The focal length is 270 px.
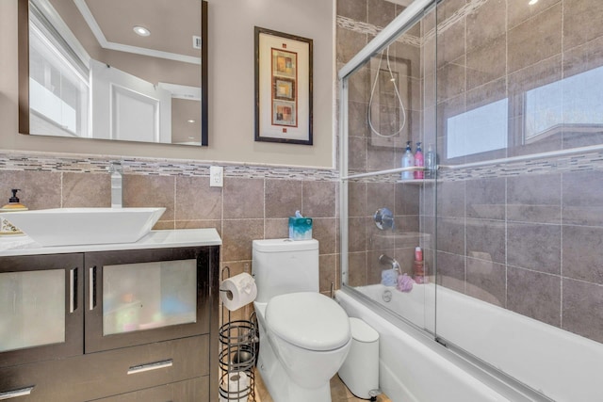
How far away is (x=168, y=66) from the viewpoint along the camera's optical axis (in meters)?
1.54

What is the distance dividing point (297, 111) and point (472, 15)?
1192 mm

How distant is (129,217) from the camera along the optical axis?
41.9 inches

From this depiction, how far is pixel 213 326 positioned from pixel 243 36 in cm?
165

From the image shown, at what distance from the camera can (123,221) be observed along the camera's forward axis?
1.06 m

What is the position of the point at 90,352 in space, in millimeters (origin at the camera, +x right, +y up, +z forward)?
(-805, -580, 1041)

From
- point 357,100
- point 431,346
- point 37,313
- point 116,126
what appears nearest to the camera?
point 37,313

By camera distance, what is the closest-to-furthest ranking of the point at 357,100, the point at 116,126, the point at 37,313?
the point at 37,313 → the point at 116,126 → the point at 357,100

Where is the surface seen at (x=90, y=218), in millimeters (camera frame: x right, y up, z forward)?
(-784, -67, 1014)

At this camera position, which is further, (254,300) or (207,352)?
(254,300)

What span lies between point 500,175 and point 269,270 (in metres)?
1.40

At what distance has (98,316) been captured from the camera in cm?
105

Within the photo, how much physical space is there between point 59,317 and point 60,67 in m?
1.19

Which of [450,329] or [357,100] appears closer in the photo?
[450,329]

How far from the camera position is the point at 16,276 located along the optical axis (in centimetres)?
98

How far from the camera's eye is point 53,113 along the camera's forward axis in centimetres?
136

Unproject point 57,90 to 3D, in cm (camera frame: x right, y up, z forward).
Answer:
(-122, 55, 136)

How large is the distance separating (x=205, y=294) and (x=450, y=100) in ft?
5.71

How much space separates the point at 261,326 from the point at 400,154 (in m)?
1.34

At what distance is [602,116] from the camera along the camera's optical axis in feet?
3.82

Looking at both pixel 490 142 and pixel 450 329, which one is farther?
pixel 490 142

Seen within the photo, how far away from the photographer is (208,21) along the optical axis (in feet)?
5.29

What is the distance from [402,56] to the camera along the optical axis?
175cm
